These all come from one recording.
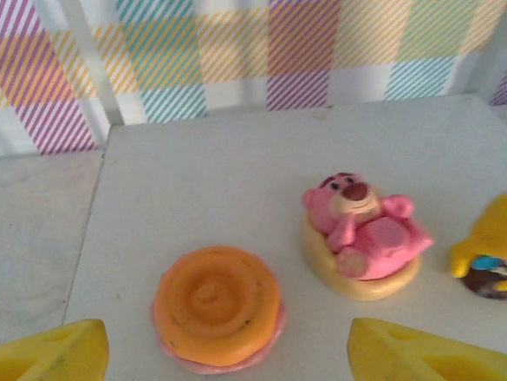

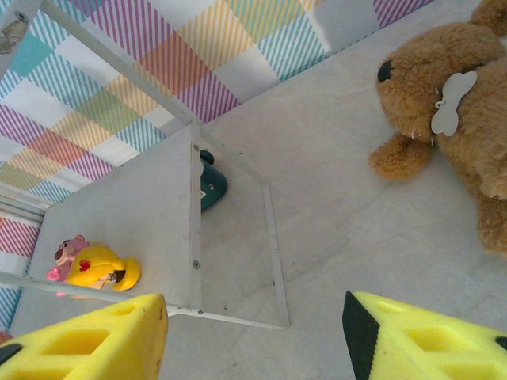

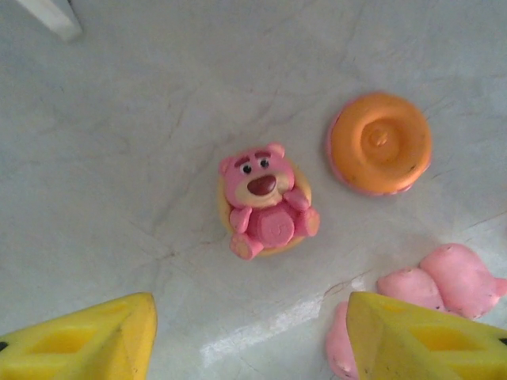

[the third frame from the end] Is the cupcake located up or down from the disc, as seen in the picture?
Up
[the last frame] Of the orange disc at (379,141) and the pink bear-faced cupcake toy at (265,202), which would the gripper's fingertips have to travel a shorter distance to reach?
The pink bear-faced cupcake toy
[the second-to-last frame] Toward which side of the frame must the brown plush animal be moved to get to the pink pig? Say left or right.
Left
